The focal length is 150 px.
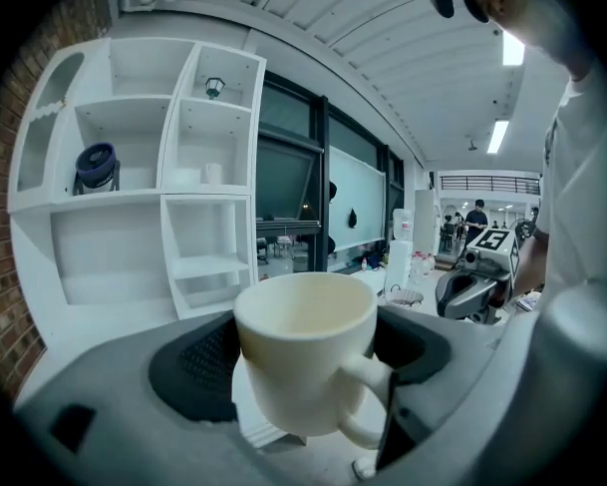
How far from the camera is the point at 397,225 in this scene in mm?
2037

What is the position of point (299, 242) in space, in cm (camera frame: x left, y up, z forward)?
(4.3, 1.1, 161.6)

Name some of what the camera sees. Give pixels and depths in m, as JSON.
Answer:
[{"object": "white shelf", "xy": [215, 197], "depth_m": 0.425}, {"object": "cup", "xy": [305, 356], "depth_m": 0.058}]

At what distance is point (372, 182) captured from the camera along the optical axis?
225.9 centimetres

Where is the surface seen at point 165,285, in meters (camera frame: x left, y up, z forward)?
(0.629, -0.202, 0.534)

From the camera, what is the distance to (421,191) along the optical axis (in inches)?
108.76

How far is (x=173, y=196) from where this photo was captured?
13.82 inches

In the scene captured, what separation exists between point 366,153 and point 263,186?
6.450ft

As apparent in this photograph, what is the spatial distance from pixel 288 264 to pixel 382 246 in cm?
200.0

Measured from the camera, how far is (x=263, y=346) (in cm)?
6.2

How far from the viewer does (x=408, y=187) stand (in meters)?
2.98

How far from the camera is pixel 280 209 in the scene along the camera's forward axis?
1365 mm

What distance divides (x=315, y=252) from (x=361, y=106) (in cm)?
199.8

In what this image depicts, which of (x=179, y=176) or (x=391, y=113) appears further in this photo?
(x=391, y=113)

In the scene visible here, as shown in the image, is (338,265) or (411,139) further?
(411,139)

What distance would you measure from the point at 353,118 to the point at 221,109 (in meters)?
2.13

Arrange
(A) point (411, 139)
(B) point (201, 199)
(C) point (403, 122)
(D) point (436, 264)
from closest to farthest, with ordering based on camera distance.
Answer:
(B) point (201, 199) < (C) point (403, 122) < (A) point (411, 139) < (D) point (436, 264)

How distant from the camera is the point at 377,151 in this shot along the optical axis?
94.50 inches
